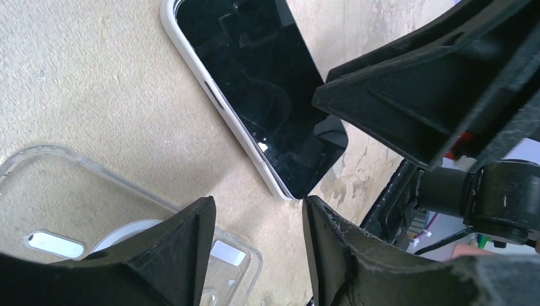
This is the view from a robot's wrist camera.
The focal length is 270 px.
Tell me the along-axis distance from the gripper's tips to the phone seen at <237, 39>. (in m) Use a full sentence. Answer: Along the gripper's pointing direction, the phone seen at <237, 39> lies ahead of the fingertips by 0.071m.
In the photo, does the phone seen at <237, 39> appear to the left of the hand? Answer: Yes
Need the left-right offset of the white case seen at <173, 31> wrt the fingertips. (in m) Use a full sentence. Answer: Laterally, the white case seen at <173, 31> lies away from the gripper tips by 0.041m to the left.
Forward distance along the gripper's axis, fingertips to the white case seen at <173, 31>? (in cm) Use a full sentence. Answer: The forward offset of the white case seen at <173, 31> from the gripper's fingertips along the gripper's axis is 5.3cm.
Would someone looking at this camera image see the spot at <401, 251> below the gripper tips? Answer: Yes.
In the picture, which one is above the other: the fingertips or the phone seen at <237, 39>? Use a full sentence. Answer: In the picture, the phone seen at <237, 39> is above the fingertips.
